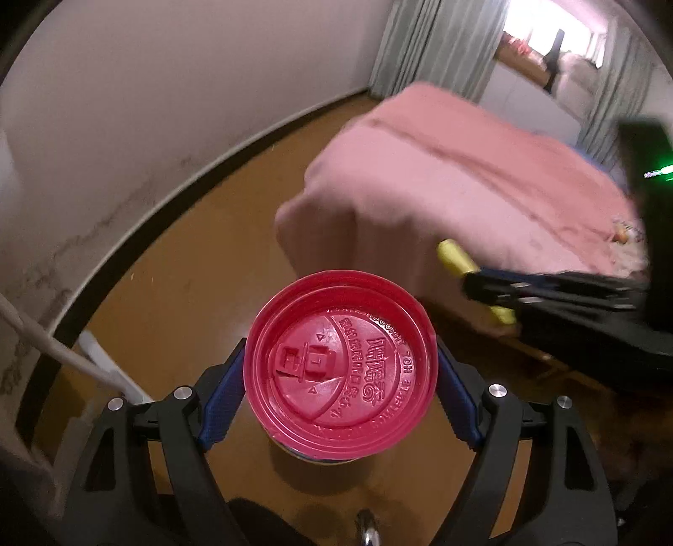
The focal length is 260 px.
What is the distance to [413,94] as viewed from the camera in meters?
1.033

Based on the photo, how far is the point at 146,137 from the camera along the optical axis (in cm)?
50.8

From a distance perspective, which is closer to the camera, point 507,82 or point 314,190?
point 314,190

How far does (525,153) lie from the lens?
1.020m

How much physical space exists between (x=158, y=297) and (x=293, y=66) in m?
1.196

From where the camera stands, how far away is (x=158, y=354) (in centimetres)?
53.4

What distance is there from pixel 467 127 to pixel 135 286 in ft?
4.606

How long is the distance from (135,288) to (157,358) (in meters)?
0.246

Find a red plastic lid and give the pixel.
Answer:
(342, 365)

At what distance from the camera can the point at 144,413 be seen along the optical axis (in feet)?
0.198

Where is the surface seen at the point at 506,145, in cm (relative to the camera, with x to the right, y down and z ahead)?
(83.9, -63.8, 96.7)

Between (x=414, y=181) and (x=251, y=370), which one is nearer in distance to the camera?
(x=251, y=370)

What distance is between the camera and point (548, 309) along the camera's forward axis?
0.247ft

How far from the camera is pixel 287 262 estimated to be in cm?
80.2

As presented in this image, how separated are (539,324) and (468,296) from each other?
0.076 meters

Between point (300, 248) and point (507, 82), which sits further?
point (507, 82)

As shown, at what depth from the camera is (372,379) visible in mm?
101

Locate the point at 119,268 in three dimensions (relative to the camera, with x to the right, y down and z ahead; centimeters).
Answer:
(-68.5, -1.5, 59.4)
